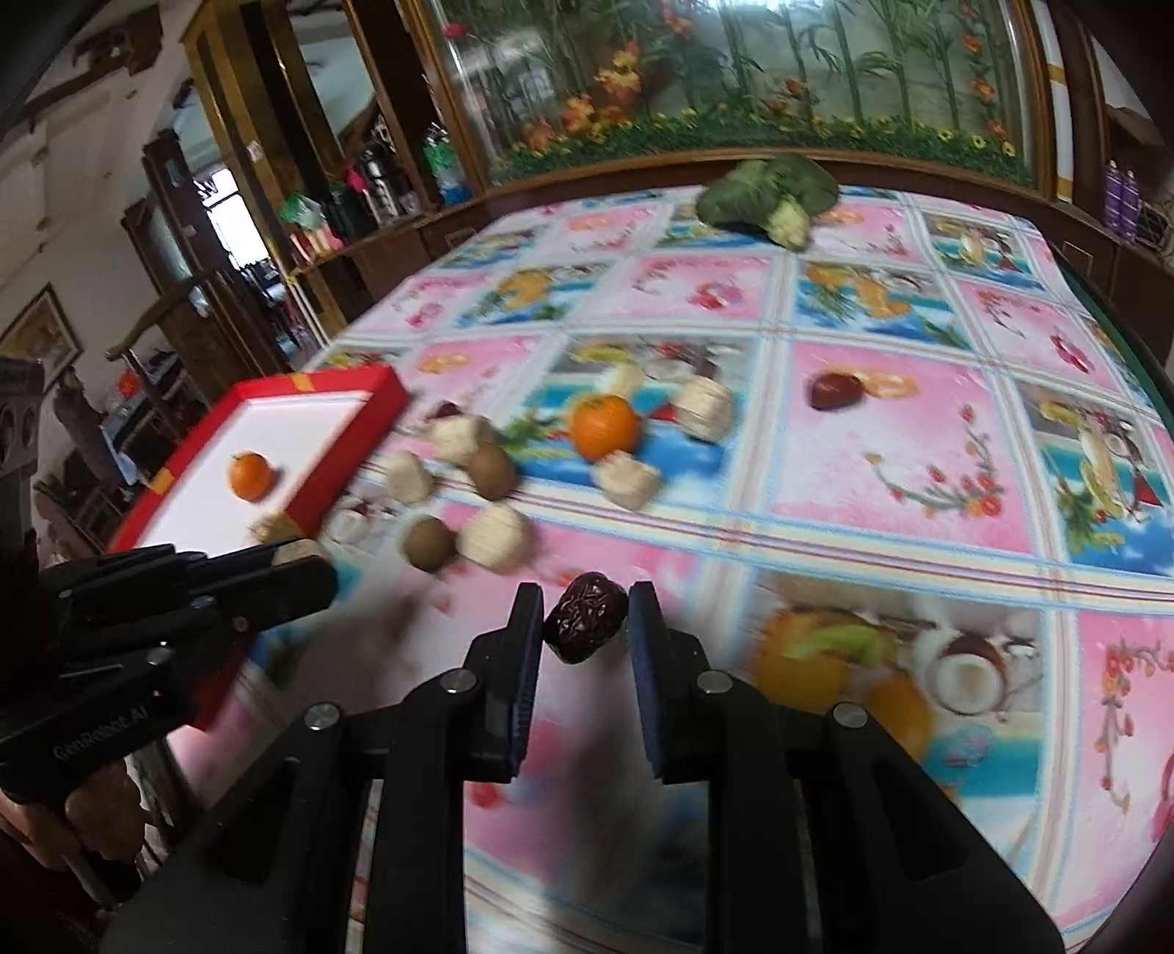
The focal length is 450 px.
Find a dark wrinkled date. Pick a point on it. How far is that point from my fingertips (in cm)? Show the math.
Where the fingertips would meet: at (585, 608), depth ≈ 12.9 cm
Dark wrinkled date: at (585, 617), depth ≈ 11.6 cm
Ahead = object depth − fingertip depth = 11.6 − 12.9 = -1.3 cm
Right of the fingertips ≈ 0.0 cm
Down from the fingertips ≈ -0.1 cm
Straight-line distance = √(ahead² + right² + down²) = √((-1.3)² + 0.0² + (-0.1)²) = 1.3 cm
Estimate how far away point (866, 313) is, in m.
0.237
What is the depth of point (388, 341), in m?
0.401
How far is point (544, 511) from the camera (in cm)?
19.5
